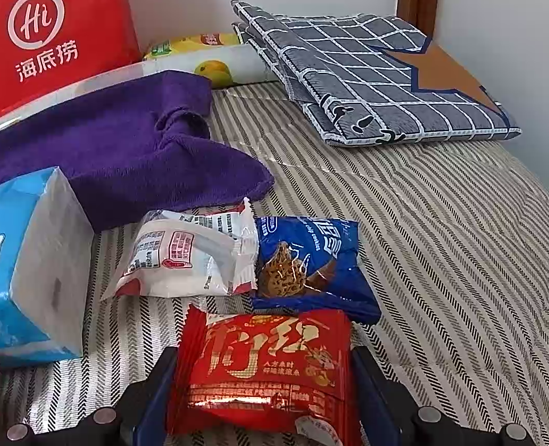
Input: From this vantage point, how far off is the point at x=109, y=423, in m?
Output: Maybe 0.060 m.
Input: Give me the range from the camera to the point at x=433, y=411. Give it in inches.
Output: 2.6 in from the camera.
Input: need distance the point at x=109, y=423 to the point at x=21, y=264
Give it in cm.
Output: 6.6 cm
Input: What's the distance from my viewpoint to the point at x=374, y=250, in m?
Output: I'd estimate 0.161 m.
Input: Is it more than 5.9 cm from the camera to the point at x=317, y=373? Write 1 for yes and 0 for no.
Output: 1
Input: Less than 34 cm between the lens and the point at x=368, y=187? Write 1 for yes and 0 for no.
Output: 1
